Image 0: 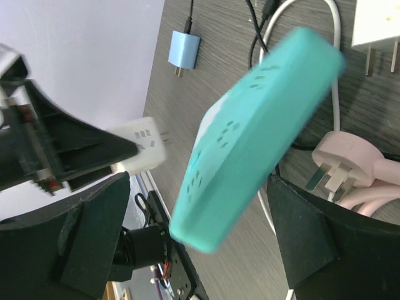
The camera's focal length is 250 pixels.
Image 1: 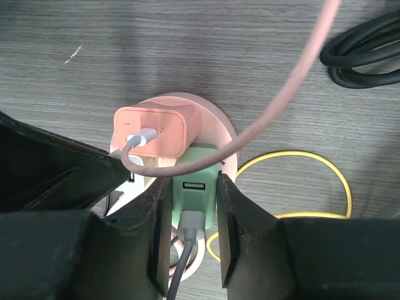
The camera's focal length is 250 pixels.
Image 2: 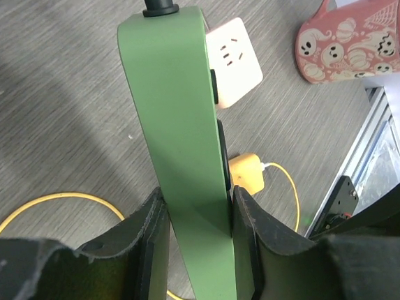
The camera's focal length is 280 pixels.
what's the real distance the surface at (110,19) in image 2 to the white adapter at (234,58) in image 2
101 mm
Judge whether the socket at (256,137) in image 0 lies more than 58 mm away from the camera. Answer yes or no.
yes
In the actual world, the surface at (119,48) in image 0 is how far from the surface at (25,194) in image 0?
433 mm
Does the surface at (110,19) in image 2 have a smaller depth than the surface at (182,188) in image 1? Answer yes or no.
no
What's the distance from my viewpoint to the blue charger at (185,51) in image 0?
318 mm
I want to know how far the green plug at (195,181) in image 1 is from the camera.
134 mm
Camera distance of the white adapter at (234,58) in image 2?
219 mm
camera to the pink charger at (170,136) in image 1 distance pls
134 mm
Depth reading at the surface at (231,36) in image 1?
180 mm
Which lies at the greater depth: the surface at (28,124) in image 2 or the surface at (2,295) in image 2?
the surface at (28,124) in image 2
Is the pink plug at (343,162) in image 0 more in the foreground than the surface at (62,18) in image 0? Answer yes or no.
yes
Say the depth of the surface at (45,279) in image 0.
72 mm
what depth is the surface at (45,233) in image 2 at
197 mm
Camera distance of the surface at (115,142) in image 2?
225 mm
